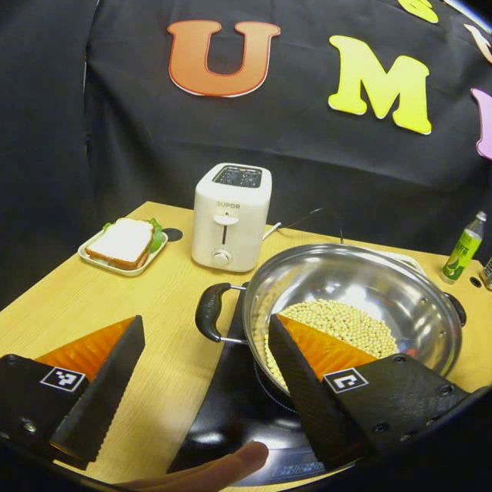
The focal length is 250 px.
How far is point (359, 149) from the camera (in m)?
0.57
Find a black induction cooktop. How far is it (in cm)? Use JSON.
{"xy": [234, 402], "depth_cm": 16.9}
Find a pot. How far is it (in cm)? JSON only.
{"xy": [347, 274], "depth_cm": 29.2}
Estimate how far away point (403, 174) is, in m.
0.55
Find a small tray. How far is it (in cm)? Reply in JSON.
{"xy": [93, 261], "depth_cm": 37.5}
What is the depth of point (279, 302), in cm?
27.8
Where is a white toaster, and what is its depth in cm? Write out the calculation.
Pixel: (234, 185)
Edges: (194, 212), (266, 222)
Apparent size = sqrt((266 - 194)^2 + (222 - 212)^2) = 73 px
Actual size: about 11.0 cm
Distance = focal length * actual size / apparent size = 250 * 11.0 / 73 = 37.7 cm
